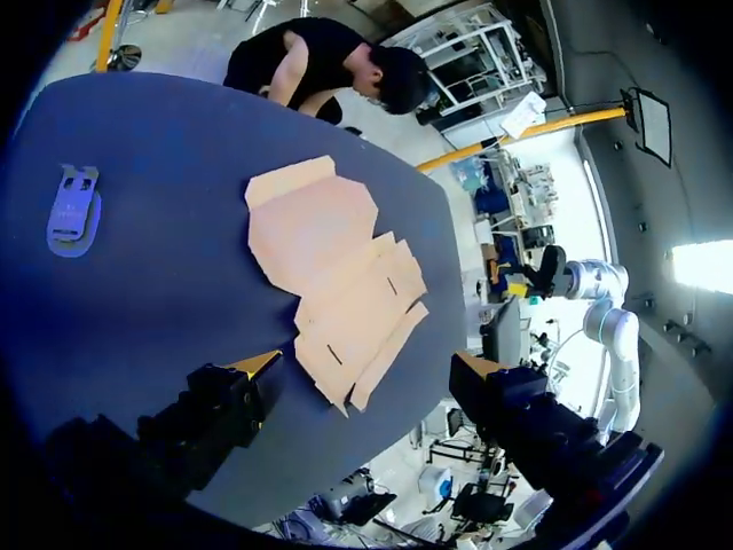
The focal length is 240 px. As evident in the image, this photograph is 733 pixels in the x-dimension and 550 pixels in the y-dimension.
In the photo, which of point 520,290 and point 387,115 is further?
point 387,115

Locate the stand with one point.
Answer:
[75, 209]

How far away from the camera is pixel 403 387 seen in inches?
18.61

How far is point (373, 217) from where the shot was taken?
0.469m

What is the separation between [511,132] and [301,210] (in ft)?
2.956

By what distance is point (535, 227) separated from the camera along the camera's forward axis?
3467 mm

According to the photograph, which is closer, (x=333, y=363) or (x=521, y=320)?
(x=333, y=363)

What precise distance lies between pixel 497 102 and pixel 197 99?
394.5 centimetres

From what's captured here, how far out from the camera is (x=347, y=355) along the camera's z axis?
37.0cm

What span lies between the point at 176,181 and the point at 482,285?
2869 mm

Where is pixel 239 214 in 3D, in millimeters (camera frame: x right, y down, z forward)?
(-163, -68, 272)

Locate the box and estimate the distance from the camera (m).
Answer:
[338, 276], 0.381 m

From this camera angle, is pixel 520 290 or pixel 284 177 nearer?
pixel 284 177

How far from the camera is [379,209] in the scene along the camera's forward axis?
0.499 m

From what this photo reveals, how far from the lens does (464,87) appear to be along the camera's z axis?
2.487 meters

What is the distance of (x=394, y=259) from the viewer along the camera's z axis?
50.3 cm

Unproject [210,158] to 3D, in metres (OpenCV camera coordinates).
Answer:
(-0.206, -0.143, 0.242)

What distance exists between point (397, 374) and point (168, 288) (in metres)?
0.432

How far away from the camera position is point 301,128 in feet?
1.203
